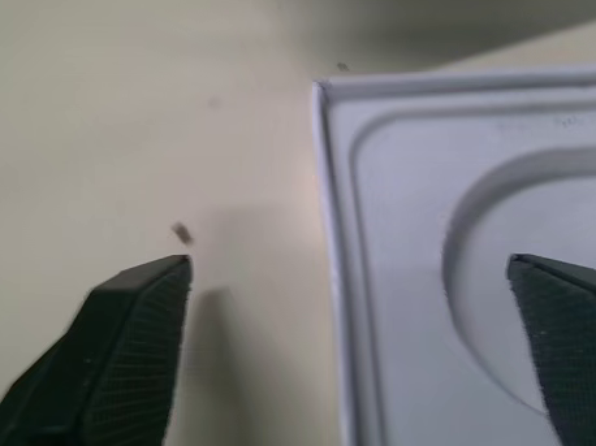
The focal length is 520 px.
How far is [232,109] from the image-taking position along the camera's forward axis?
0.131m

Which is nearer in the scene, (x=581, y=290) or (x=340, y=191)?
(x=581, y=290)

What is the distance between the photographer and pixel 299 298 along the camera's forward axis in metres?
0.111

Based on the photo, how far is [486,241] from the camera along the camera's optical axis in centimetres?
10.9

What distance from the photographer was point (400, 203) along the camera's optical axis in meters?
0.104

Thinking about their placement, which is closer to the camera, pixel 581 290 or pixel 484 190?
pixel 581 290

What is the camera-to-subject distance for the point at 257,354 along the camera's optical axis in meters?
0.105

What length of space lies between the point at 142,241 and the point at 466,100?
0.256ft

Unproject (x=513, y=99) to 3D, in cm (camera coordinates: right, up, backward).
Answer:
(4.7, 2.7, -11.2)

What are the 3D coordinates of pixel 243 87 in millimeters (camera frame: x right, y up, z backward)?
(-14, 35, -134)

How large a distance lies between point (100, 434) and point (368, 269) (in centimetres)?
5.5

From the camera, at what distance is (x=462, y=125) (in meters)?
0.111

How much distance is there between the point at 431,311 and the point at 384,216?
0.021 metres

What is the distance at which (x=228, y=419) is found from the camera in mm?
99

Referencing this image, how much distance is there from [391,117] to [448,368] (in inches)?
2.09

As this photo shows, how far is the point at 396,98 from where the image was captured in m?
0.113

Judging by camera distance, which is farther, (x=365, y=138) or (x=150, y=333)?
(x=365, y=138)

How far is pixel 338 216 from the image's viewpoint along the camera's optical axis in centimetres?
10.3

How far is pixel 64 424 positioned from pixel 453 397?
0.064 m

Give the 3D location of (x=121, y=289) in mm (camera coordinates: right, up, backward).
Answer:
(-26, -10, -76)
